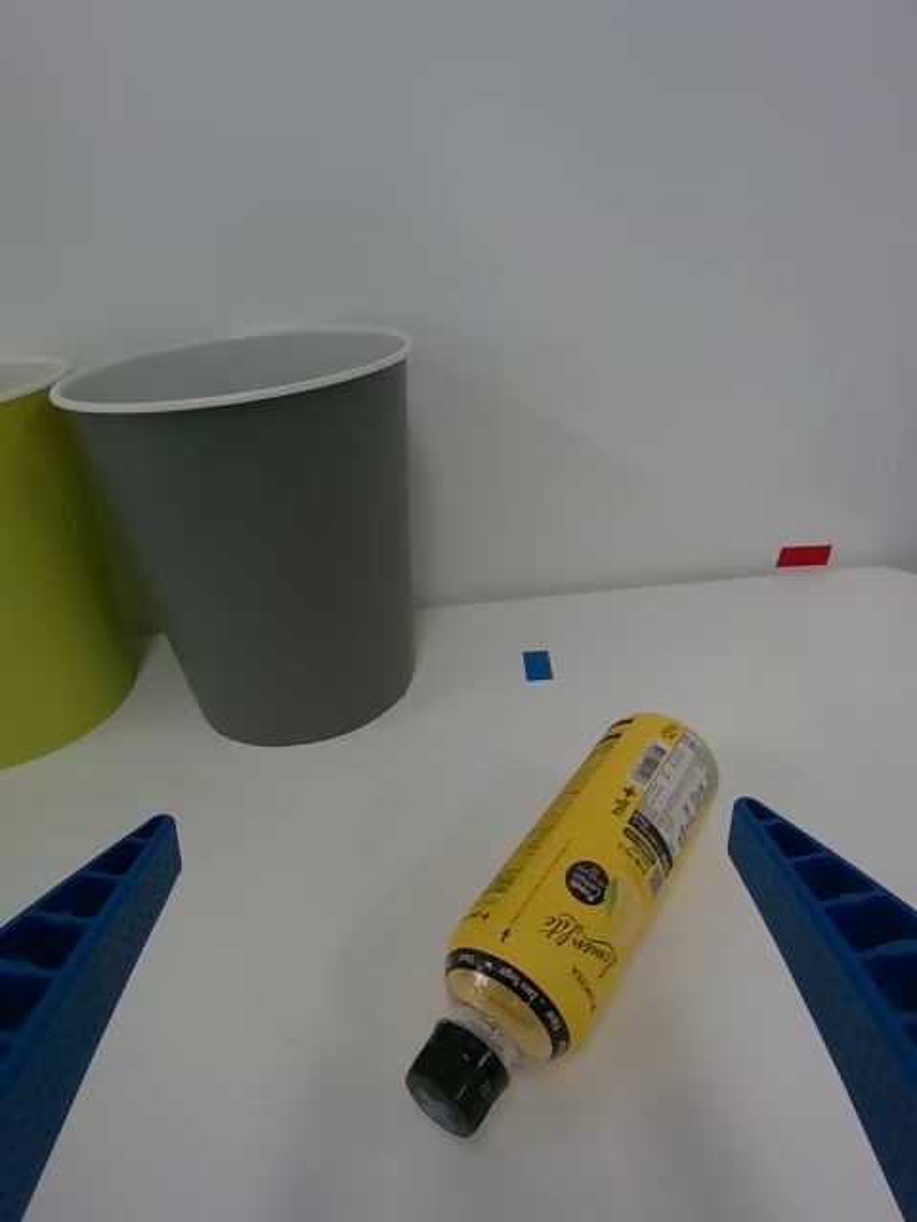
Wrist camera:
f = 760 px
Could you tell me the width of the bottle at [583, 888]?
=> 2.4 inches
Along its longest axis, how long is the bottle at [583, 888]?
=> 8.1 inches
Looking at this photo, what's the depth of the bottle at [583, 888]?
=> 11.7 inches
